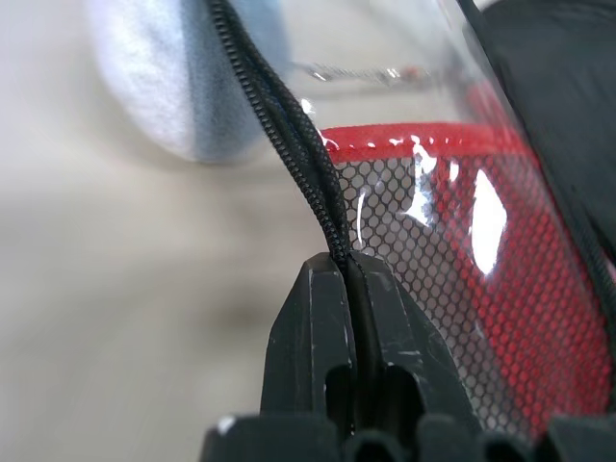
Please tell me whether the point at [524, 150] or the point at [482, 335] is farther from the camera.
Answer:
the point at [524, 150]
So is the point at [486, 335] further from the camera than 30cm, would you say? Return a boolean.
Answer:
false
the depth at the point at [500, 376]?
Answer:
12.1cm
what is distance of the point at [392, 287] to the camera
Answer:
7.5cm
